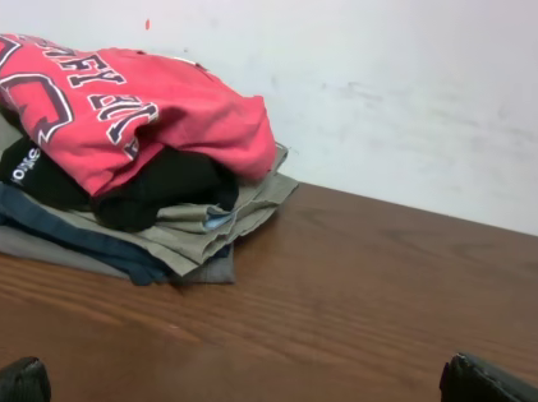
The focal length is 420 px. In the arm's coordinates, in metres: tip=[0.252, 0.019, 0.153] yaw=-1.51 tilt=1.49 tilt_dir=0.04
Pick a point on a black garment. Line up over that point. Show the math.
Black garment: pixel (183, 178)
Spot straight below the gripper: below the picture
Error right in the picture ≈ -0.037 m
Error up in the picture ≈ 0.260 m
Picture right, in the arm's axes = (cos(yaw), sin(yaw)) = (cos(-1.51), sin(-1.51)) = (0.061, -0.998)
Picture up, in the arm's axes = (-sin(yaw), cos(yaw)) = (0.998, 0.061)
Move = error right · picture right + error up · picture up = -0.037 · (0.061, -0.998) + 0.260 · (0.998, 0.061) = (0.257, 0.053) m
Goal = tip + move = (0.252, 0.019) + (0.257, 0.053) = (0.509, 0.072) m
Distance to move = √(0.257² + 0.053²) = 0.262 m
Already lined up (within 0.02 m)? 0.262 ≥ 0.02, so no
